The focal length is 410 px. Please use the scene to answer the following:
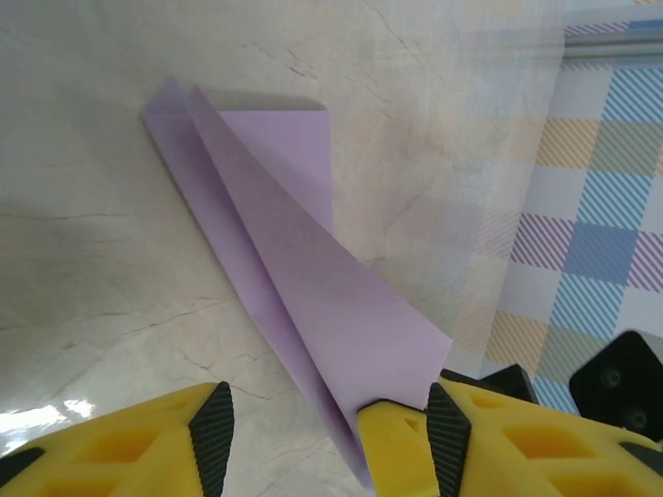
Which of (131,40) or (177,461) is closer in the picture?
(177,461)

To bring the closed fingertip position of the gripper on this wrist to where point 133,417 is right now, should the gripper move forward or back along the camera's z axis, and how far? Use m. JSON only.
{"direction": "back", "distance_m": 0.020}

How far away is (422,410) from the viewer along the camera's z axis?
15.5 cm

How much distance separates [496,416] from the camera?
7.1cm

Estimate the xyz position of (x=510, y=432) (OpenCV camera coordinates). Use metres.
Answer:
(0.032, 0.031, 0.069)

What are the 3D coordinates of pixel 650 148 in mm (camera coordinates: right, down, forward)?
(491, -153, 609)

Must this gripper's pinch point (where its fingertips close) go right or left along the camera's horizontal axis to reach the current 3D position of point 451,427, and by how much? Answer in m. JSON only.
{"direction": "right", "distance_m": 0.024}

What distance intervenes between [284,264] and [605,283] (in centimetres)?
65.2

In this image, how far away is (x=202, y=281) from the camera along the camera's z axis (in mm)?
128

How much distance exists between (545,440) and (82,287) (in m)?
0.10

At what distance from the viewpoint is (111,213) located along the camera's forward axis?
9.9cm

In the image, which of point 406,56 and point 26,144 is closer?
point 26,144

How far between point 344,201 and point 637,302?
1.997 ft

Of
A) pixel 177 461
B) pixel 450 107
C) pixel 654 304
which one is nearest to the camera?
pixel 177 461

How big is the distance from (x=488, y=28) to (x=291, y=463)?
1.085 feet

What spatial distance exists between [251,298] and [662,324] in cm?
66.6

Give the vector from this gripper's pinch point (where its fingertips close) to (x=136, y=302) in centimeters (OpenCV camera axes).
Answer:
(-5.2, -2.1, 1.8)

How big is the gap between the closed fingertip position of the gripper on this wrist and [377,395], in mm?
66

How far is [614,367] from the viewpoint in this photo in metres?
0.16

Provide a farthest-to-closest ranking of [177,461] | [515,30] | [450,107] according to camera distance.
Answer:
[515,30]
[450,107]
[177,461]

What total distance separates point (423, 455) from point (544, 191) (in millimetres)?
644

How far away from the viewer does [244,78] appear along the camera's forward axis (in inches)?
4.91

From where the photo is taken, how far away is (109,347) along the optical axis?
0.349ft

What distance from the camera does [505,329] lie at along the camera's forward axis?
66.7 cm

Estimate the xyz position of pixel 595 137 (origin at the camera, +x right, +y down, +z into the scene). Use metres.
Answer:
(0.431, -0.180, 0.644)

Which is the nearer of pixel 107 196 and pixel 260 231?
pixel 107 196

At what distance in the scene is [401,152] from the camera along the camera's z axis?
22.9 centimetres
